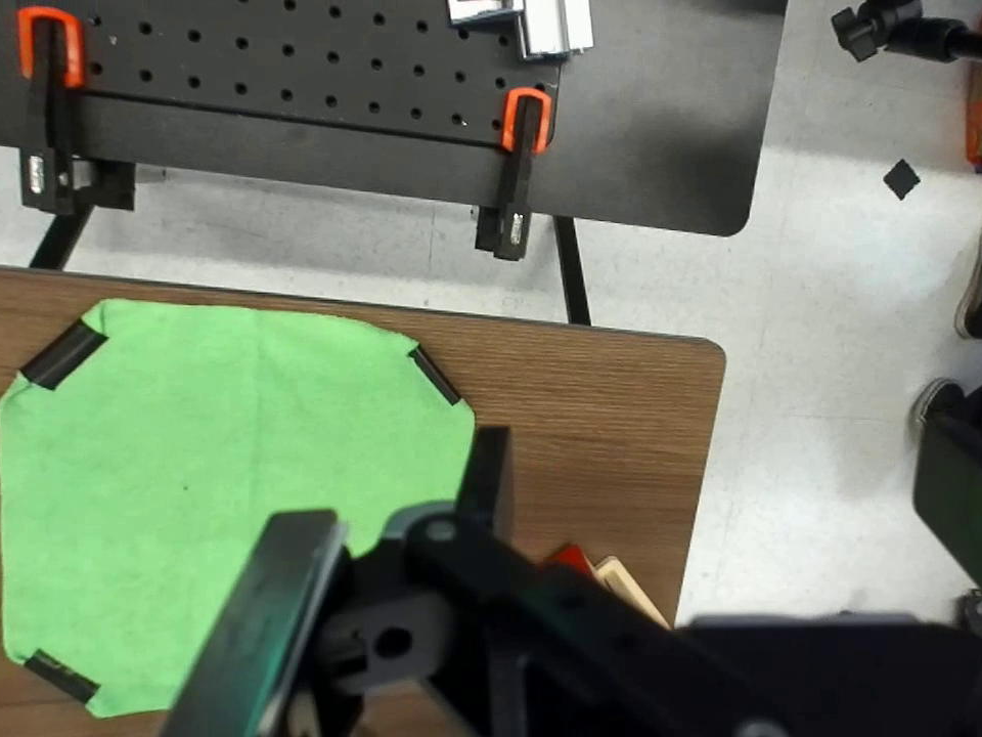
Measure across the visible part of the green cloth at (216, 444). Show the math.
Physical size ≈ 30.1 cm
Opposite edges: (2, 599), (378, 328)
Apparent size = √((378 − 2)² + (599 − 328)²) = 463 px
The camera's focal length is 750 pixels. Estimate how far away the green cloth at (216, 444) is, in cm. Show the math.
Depth = focal length × physical size / apparent size = 750 × 30.1 / 463 = 48.8 cm
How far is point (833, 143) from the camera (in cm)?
123.6
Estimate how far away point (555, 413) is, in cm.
54.8
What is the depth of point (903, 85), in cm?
123.6
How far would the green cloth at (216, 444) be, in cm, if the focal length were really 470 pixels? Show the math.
Depth = focal length × physical size / apparent size = 470 × 30.1 / 463 = 30.6 cm
